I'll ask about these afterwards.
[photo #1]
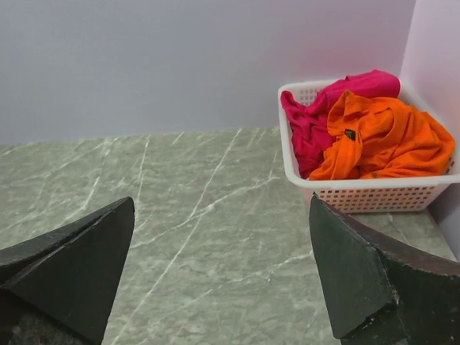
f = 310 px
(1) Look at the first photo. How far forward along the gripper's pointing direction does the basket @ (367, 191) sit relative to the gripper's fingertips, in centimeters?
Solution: 18.8 centimeters
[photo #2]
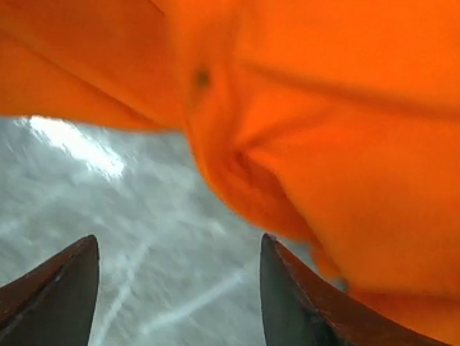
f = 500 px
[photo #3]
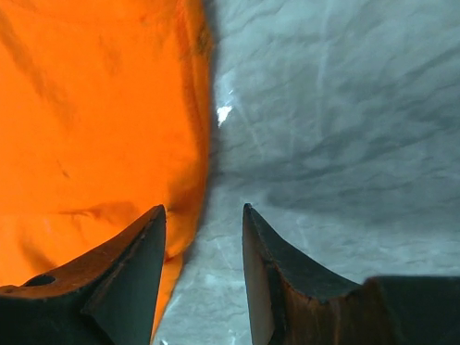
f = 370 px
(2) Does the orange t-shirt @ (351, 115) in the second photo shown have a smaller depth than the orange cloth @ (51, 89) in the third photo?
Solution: No
